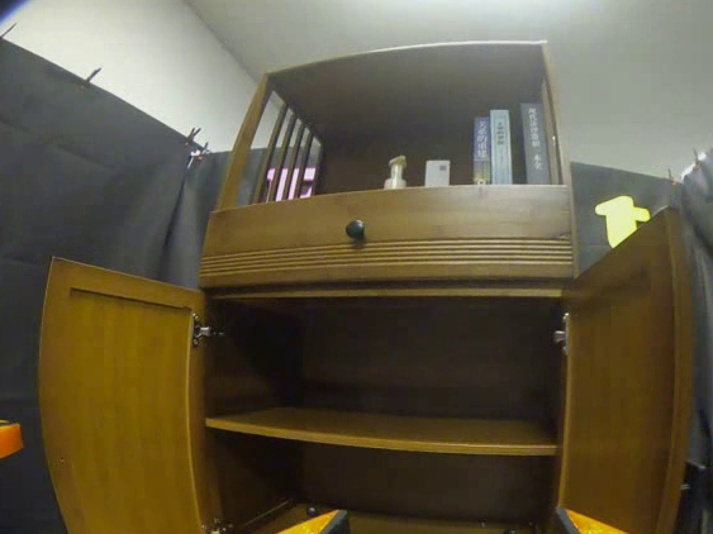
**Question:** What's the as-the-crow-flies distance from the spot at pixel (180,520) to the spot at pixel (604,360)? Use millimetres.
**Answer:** Estimated: 663 mm.

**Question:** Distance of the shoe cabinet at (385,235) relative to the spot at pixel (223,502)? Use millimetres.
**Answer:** They're about 590 mm apart.

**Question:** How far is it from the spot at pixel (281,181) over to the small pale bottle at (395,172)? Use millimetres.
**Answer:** Around 264 mm.

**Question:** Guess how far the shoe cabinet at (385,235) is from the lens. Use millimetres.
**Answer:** It's roughly 553 mm from the lens.

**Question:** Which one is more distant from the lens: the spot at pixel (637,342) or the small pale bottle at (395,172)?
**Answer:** the small pale bottle at (395,172)

